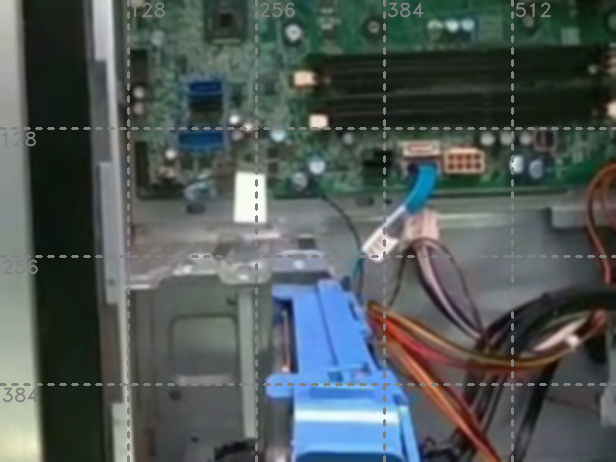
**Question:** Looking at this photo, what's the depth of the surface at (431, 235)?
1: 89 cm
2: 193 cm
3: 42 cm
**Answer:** 3

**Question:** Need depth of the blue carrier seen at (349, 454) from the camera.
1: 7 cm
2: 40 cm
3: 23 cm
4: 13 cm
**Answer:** 4

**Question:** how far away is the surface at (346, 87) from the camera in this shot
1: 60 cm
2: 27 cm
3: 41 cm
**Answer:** 3

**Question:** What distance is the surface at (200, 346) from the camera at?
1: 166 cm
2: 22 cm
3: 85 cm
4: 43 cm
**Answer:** 4

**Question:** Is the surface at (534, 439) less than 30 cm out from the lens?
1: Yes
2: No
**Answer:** 2

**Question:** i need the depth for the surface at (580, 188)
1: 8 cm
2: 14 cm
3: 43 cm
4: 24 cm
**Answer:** 3

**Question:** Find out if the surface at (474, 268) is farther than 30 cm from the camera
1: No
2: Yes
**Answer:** 2

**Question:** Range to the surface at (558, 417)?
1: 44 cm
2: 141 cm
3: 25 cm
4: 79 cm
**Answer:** 1

